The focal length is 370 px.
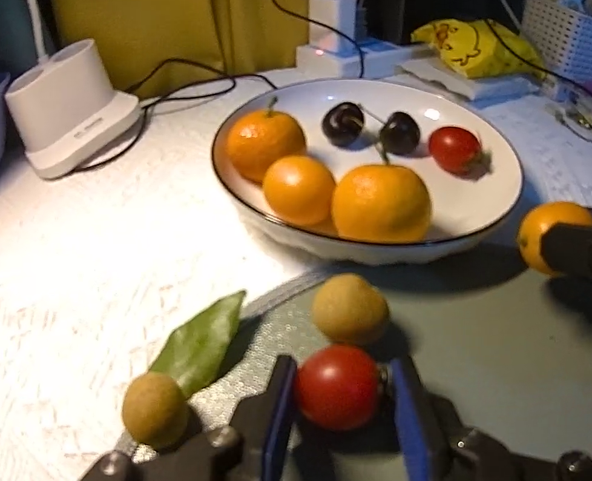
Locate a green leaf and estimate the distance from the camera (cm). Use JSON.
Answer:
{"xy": [203, 345], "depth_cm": 13.4}

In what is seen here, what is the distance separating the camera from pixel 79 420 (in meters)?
0.12

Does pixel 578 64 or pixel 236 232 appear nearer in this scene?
pixel 236 232

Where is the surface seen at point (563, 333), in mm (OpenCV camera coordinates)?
(121, 40, 133)

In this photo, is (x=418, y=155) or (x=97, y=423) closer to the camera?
(x=97, y=423)

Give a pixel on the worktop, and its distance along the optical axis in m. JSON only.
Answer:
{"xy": [42, 278], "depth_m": 0.170}

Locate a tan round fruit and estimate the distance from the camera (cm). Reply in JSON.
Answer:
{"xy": [351, 309], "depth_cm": 12.2}

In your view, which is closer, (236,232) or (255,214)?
(255,214)

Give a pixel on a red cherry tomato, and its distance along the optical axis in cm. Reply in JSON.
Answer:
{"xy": [339, 386], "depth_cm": 10.0}

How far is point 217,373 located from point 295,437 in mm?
38

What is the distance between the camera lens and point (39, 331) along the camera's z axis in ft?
0.48

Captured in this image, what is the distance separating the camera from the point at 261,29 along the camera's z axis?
32.8cm

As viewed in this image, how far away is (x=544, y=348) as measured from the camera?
12.9 cm

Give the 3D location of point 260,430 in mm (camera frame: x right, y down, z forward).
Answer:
(-9, 44, 79)

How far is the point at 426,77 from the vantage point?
0.32m

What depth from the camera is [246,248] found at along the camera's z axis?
0.18m

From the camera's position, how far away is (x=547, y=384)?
4.58 inches

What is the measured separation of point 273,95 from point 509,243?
179 millimetres

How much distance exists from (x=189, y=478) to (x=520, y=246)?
0.14 metres

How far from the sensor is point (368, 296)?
0.411 feet

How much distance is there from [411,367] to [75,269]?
0.563 ft
